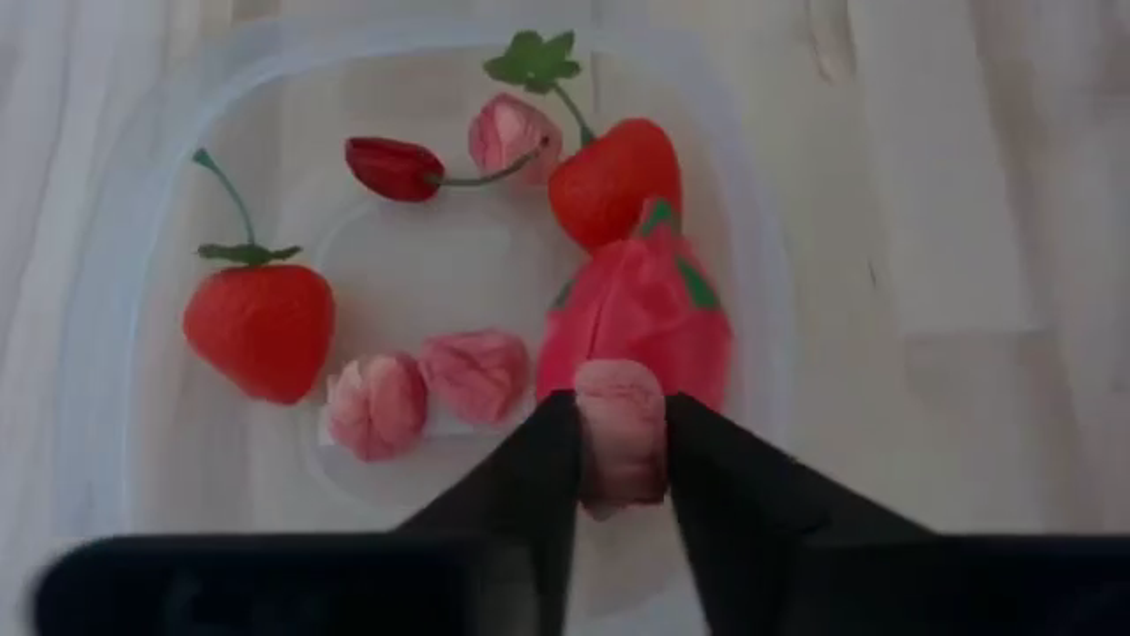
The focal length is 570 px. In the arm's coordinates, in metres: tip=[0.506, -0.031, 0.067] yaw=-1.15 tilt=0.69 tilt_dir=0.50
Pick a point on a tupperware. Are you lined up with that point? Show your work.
Tupperware: pixel (115, 230)
Where the gripper would land if lowered straight down: (622, 423)
Gap right in the image ≈ -0.180 m
Gap up in the image ≈ 0.080 m
Image right, in the arm's axes = (cos(yaw), sin(yaw)) = (cos(-1.15), sin(-1.15)) = (0.408, -0.913)
Image up, in the arm's axes = (-sin(yaw), cos(yaw)) = (0.913, 0.408)
Move = gap right × image right + gap up × image up = -0.180 × (0.408, -0.913) + 0.080 × (0.913, 0.408) = (0.000, 0.197) m
Goal = tip + move = (0.506, -0.031) + (0.000, 0.197) = (0.506, 0.166) m
Length of the move = √(0.000² + 0.197²) = 0.197 m
Lined up (within 0.02 m)? 0.197 ≥ 0.02, so no
